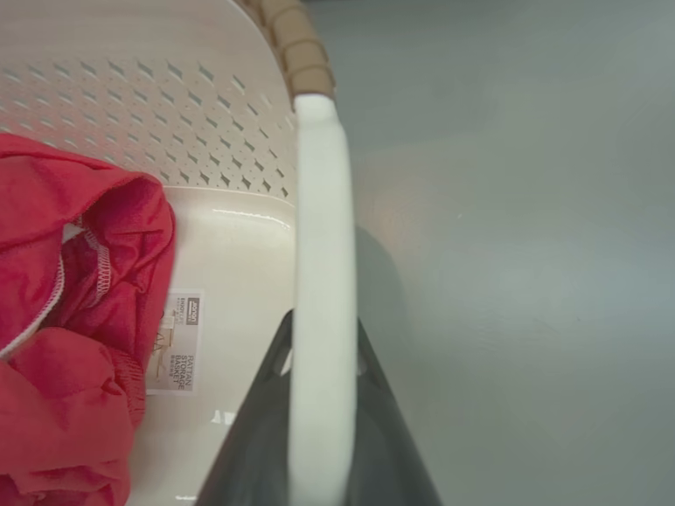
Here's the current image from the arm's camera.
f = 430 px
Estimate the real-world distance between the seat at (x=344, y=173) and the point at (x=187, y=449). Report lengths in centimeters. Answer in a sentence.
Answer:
I'd need a view that shows the seat, and this one doesn't.
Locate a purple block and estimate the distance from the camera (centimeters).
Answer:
I can't tell, because I don't see any purple block.
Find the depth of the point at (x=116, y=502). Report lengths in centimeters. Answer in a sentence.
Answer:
The depth is 17.5 cm.
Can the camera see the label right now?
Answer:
yes
